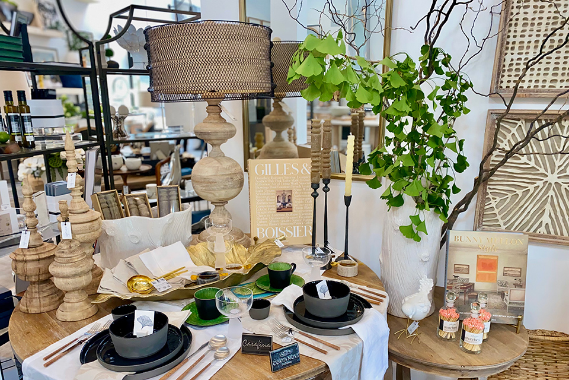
Pick the nearer of the white textured vase and the black charger plate seen at (142, 362).
A. the white textured vase
B. the black charger plate
-> B
Depth to the gold leaf-shaped tray, please.
A. 99cm
B. 181cm
C. 329cm
D. 55cm
-> B
Where along the depth axis is the point at (543, 258), counting from the camera?
A. 47cm
B. 95cm
C. 189cm
D. 377cm
-> C
Estimate the true distance between the point at (395, 183) and the black charger plate seen at (142, 362).
A. 87cm
B. 125cm
-> A
Not the pixel distance, the real one: how far is the white textured vase seen at (408, 255) from the gold leaf-shaped tray seen at (208, 259)?
A. 130cm
B. 252cm
C. 67cm
D. 489cm
-> C
Find out if the point at (216, 10) is farther than 400cm from the camera
A. Yes
B. No
-> B
